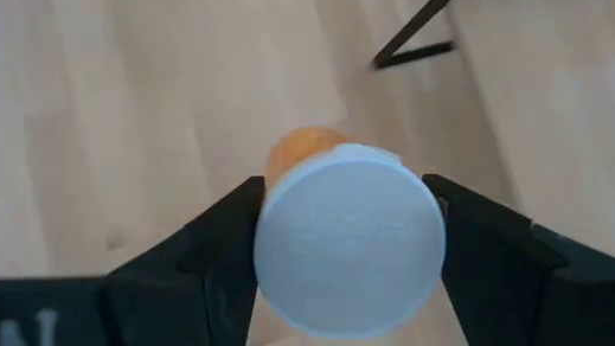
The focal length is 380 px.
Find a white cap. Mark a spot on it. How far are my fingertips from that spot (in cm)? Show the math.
Where the fingertips would meet: at (346, 196), depth ≈ 10.9 cm
White cap: at (348, 257), depth ≈ 8.4 cm
Forward = object depth − fingertip depth = 8.4 − 10.9 = -2.5 cm
Right of the fingertips ≈ -0.2 cm
Down from the fingertips ≈ 0.9 cm
Distance = √(forward² + right² + down²) = √((-2.5)² + (-0.2)² + 0.9²) = 2.7 cm
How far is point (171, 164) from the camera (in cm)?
34.1
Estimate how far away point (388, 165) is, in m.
0.083
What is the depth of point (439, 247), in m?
0.086
